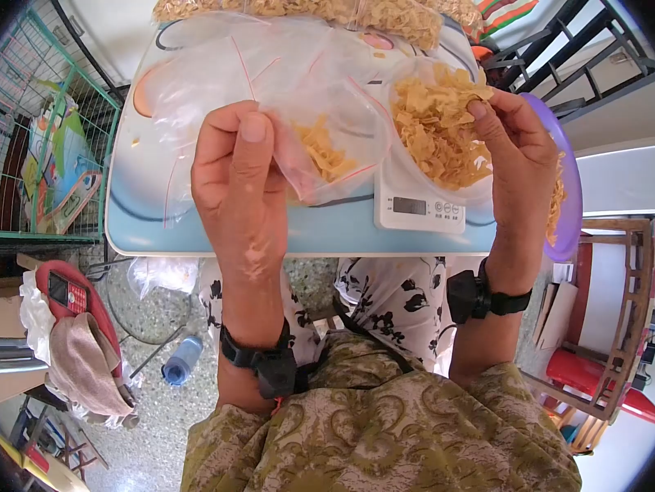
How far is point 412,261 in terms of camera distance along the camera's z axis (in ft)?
1.247

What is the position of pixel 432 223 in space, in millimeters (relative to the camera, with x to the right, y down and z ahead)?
(132, -28, 298)

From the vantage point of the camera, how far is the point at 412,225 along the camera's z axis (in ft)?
0.955

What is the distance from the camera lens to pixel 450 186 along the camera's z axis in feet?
0.812

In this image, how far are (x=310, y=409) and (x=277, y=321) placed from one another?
0.096 meters

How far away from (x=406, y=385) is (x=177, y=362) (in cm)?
58.1

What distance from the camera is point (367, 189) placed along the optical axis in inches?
11.28

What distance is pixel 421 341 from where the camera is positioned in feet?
1.304

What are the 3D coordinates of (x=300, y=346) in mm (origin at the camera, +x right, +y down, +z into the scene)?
(-36, 138, 325)

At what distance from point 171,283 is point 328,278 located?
19.35 inches

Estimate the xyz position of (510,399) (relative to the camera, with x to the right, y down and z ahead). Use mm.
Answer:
(196, 163, 177)

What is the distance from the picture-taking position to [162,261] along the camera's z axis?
54.7 centimetres

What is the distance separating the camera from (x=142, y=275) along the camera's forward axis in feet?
1.647

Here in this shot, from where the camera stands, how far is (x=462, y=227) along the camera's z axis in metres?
0.311

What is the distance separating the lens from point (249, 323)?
0.655 feet
